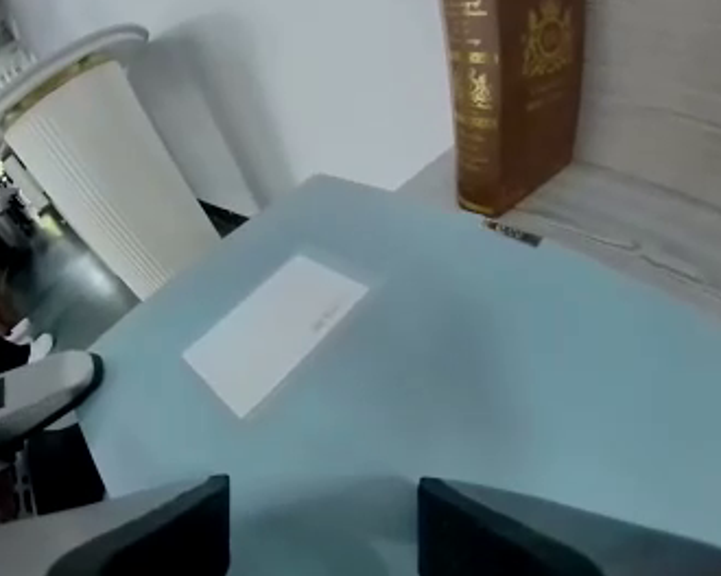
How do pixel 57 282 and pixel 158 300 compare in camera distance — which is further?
pixel 57 282

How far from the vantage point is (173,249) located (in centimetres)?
73.8

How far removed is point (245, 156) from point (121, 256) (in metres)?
0.436

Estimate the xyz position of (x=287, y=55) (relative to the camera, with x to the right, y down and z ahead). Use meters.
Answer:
(-0.123, -0.423, 0.530)

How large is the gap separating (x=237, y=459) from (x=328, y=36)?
57.0 cm

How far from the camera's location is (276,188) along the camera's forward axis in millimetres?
881

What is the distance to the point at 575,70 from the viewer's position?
26.3 centimetres

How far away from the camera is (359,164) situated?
23.74 inches

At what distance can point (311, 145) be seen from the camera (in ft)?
2.168

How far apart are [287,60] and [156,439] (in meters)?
0.646

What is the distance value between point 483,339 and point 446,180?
0.268 metres

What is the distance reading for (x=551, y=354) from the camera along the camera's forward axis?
0.124m

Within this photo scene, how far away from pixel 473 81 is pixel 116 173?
2.250 ft

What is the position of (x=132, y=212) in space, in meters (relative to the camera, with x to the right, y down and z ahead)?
(-0.500, -0.179, 0.631)

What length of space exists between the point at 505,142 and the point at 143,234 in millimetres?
746

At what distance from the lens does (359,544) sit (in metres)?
0.090

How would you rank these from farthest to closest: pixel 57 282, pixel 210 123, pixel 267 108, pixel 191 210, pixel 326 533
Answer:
pixel 57 282
pixel 210 123
pixel 191 210
pixel 267 108
pixel 326 533

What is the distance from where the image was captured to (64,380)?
0.398ft

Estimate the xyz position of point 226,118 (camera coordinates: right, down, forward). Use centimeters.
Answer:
(-35.3, -46.8, 81.2)

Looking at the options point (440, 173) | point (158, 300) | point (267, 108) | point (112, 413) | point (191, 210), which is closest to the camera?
point (112, 413)

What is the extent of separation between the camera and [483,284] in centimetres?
14.2

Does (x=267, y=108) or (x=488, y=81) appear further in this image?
(x=267, y=108)

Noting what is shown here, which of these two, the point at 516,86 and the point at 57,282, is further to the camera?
the point at 57,282
